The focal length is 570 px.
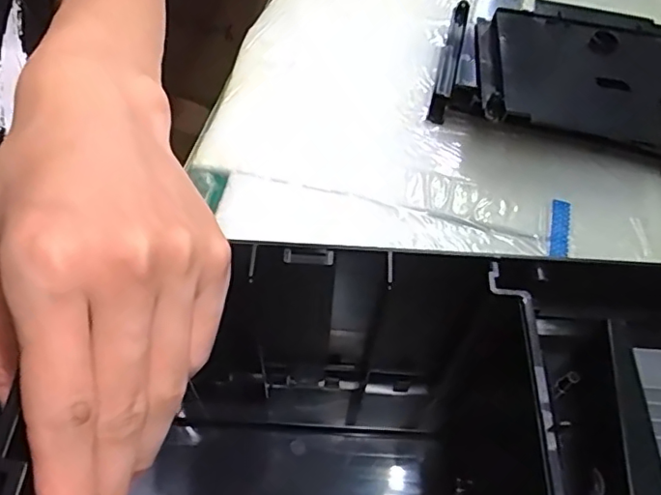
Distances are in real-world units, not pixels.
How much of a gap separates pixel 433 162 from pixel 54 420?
0.32 meters

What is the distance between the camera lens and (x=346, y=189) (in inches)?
15.74

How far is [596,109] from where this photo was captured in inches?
16.82

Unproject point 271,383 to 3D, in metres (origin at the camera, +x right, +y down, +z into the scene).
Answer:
(-0.032, 0.072, 0.299)

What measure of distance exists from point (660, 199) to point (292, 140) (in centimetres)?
27.4

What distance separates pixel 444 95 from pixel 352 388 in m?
0.25

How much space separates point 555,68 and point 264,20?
9.76 inches

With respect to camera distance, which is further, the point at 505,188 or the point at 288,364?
the point at 505,188

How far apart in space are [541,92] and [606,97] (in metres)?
0.05

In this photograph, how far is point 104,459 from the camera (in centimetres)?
16.1

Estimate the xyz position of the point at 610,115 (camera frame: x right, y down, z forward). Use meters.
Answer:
(0.203, -0.095, 0.419)

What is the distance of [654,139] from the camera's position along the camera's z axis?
400mm

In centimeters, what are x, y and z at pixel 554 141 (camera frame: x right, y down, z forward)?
(16.4, -7.7, 42.3)

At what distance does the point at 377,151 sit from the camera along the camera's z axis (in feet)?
1.38

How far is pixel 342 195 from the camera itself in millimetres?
401

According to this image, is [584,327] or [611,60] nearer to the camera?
[584,327]

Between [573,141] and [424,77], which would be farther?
[424,77]

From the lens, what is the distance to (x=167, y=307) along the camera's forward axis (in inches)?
6.68

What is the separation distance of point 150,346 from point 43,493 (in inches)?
1.84

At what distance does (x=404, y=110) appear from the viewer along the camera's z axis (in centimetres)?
45.1

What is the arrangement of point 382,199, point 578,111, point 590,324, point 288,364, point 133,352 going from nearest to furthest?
point 133,352 → point 590,324 → point 288,364 → point 382,199 → point 578,111

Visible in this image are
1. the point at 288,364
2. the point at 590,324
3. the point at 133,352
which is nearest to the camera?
the point at 133,352

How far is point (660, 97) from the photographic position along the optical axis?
42.6cm
